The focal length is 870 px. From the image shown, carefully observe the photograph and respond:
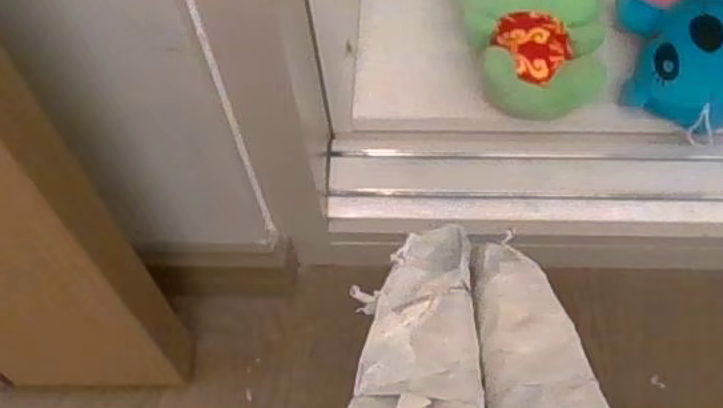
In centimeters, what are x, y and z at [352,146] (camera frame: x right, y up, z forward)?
(-0.8, 5.2, 81.2)

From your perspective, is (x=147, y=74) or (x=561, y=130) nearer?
(x=147, y=74)

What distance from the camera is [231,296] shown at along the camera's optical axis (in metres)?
0.82

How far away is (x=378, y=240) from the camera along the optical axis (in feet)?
2.59

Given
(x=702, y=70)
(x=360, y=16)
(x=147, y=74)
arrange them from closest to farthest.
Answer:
(x=147, y=74), (x=702, y=70), (x=360, y=16)

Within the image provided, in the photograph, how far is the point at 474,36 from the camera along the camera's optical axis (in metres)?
0.80

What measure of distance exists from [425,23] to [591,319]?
328 millimetres

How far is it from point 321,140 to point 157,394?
0.897 ft

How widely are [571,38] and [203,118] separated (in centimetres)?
34.8

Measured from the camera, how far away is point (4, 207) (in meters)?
0.49

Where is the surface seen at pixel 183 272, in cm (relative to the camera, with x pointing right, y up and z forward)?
(-16.4, -6.4, 79.4)

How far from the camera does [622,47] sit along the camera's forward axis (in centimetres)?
81.7

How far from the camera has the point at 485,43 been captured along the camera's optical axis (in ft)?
2.60

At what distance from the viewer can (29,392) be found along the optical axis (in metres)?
0.78

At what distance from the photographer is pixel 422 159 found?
799 mm

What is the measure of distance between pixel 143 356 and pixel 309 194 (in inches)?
7.49

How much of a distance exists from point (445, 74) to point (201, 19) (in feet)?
1.11

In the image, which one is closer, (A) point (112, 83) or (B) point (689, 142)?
(A) point (112, 83)

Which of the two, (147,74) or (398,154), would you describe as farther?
(398,154)

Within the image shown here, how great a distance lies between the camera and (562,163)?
2.581 feet

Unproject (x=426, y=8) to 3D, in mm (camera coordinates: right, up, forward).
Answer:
(65, 190, 871)

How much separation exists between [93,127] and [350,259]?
0.944 feet

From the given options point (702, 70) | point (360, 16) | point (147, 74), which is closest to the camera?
point (147, 74)
